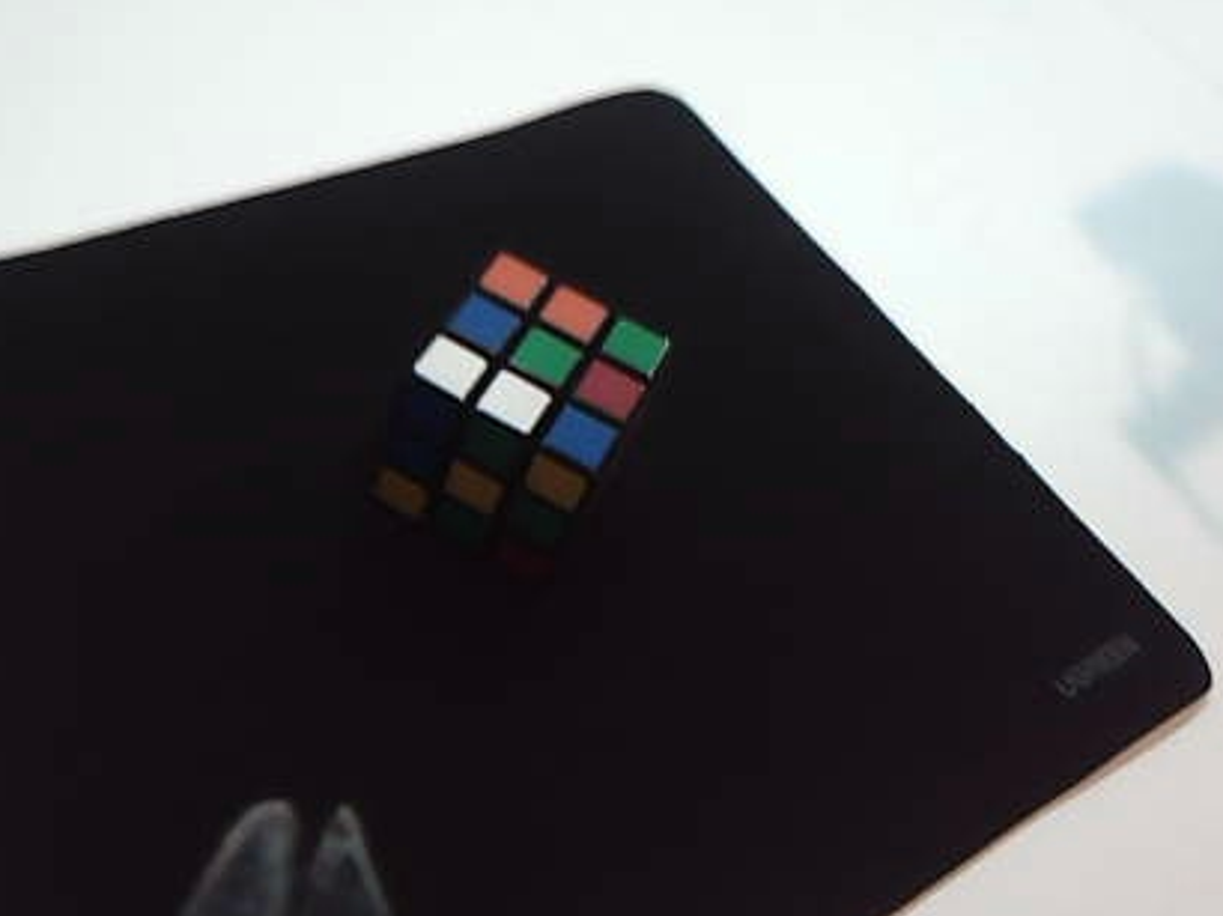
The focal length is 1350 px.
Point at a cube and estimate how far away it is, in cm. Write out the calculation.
Location: (520, 398)
Edge pixels: (447, 538), (580, 288)
Span in pixels = sqrt((580 - 447)^2 + (538 - 288)^2) = 283 px
True span ≈ 8.1 cm
Distance = focal length * true span / span in pixels = 1350 * 8.1 / 283 = 38.6 cm
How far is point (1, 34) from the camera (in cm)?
49.2
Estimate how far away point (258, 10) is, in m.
0.531
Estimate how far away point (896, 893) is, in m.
0.348
